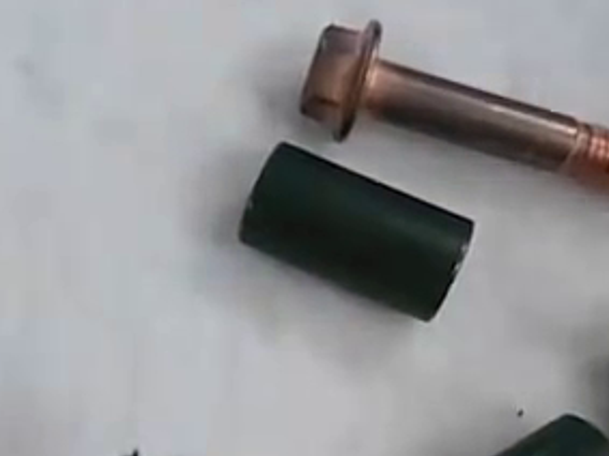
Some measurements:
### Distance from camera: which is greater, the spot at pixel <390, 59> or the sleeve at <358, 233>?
The spot at pixel <390, 59>

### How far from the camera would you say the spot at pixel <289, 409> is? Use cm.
Approx. 16 cm

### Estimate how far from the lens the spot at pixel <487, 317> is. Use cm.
Approx. 17 cm

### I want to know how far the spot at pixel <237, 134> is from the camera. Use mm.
Approx. 176 mm

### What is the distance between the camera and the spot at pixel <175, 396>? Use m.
Approx. 0.16 m

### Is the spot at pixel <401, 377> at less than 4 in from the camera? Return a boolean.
False

